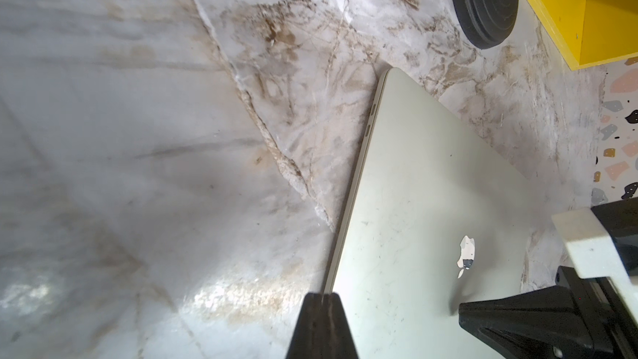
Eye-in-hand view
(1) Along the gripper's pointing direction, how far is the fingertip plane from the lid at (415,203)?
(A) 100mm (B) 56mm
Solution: (A)
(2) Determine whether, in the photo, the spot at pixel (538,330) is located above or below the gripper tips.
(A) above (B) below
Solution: (B)
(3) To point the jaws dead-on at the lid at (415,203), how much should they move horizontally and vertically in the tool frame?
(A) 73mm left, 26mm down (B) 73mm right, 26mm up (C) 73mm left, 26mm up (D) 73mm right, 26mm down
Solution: (D)
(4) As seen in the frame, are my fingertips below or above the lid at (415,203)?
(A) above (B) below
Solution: (B)
